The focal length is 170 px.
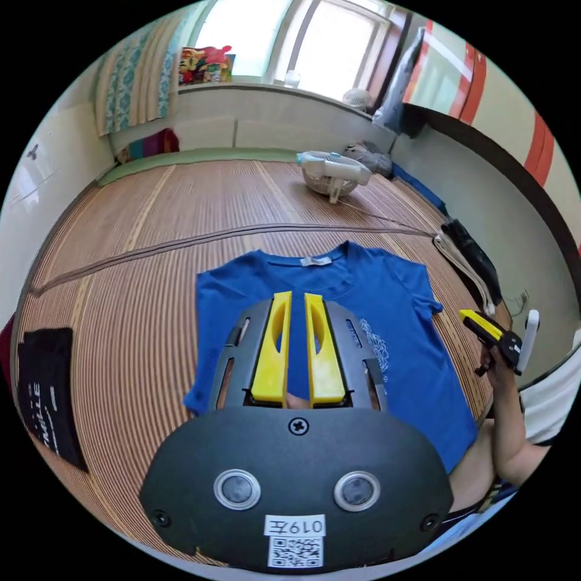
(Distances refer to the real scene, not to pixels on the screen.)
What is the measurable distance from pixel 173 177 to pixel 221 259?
31.07 inches

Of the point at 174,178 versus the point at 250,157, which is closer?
the point at 174,178

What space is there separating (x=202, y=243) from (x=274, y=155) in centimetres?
120.6

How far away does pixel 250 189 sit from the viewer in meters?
0.671

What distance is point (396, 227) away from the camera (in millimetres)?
746

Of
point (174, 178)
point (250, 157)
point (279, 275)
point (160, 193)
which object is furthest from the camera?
point (250, 157)

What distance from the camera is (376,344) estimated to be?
1.177ft

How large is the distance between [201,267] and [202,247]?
0.247 feet

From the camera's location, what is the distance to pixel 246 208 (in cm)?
57.0

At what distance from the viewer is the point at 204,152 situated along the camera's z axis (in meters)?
0.987

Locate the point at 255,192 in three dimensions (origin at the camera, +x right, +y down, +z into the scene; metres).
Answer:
(-0.165, -0.455, 0.662)

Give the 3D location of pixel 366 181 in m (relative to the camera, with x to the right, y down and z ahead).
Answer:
(0.355, -0.544, 0.666)

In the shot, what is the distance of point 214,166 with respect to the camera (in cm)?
80.6

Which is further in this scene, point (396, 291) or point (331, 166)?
point (331, 166)

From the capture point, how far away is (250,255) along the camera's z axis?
1.300ft

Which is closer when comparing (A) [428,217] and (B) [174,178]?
(B) [174,178]

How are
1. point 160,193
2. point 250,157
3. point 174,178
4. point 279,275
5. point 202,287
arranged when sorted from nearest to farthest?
point 202,287, point 279,275, point 160,193, point 174,178, point 250,157

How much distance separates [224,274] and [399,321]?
0.465 meters

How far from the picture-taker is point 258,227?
50.9cm

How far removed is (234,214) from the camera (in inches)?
21.06

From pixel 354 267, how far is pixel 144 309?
1.831ft

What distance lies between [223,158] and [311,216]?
0.931 meters

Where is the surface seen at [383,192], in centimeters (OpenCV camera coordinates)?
(70.1, -79.6, 106.4)
